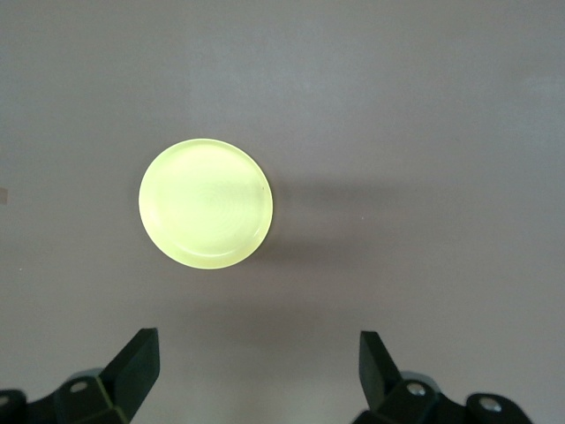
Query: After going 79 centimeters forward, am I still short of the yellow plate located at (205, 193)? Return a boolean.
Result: false
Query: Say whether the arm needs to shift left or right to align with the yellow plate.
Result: left
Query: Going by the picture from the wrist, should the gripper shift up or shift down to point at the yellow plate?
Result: up
